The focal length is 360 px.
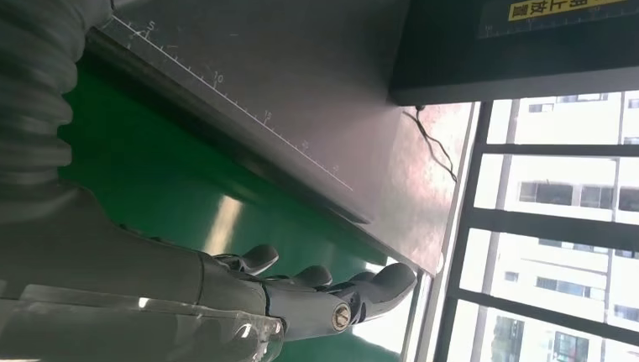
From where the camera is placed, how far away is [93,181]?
25.1 cm

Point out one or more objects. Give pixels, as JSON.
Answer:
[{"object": "belt", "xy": [156, 188]}]

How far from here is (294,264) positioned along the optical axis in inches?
16.74

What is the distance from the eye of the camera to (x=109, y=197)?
0.26 m

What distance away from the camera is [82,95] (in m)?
0.24

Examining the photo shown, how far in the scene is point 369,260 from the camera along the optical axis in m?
0.56
